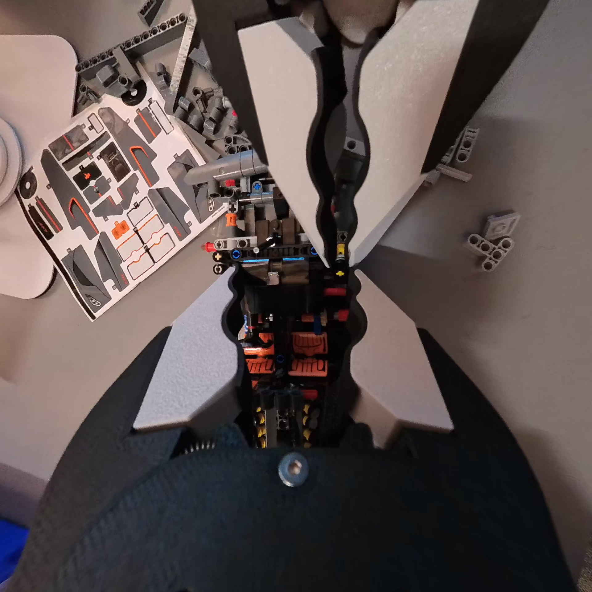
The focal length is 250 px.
Question: Tell me which of the grey table located at <512, 368> and the surface at <416, 396> is more distant from the lens.
Answer: the grey table located at <512, 368>

Question: Of the surface at <283, 269> and the surface at <77, 382>, which has the smaller depth?
Answer: the surface at <283, 269>

Question: Report the depth value at the surface at <397, 359>. (in cm)
Answer: 7.8 cm

Question: How much distance separates the camera from the surface at <581, 276>? (in cm)
Answer: 15.0 cm

